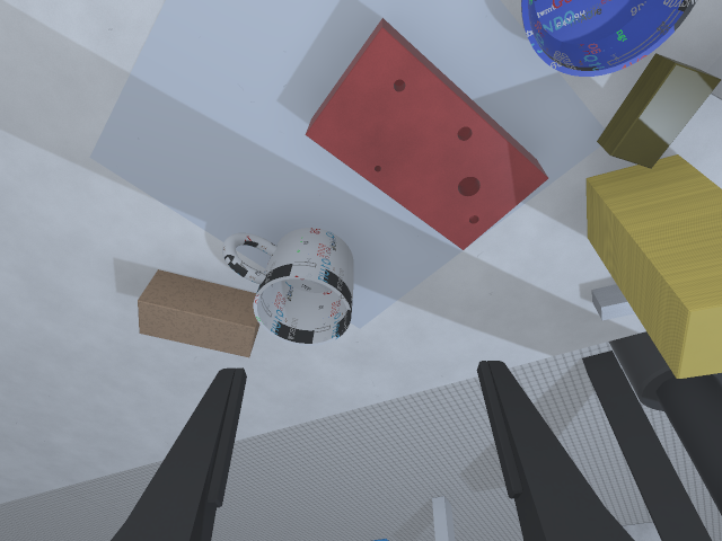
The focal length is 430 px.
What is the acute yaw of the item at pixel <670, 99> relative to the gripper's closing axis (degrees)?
73 deg.
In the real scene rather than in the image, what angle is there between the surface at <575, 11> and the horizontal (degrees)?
0 deg.
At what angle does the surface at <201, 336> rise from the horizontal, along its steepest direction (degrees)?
0 deg.
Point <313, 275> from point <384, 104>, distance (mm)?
127 mm.
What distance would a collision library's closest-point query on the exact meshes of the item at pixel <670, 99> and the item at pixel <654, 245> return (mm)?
9 mm.
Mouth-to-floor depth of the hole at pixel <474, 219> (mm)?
4 mm.
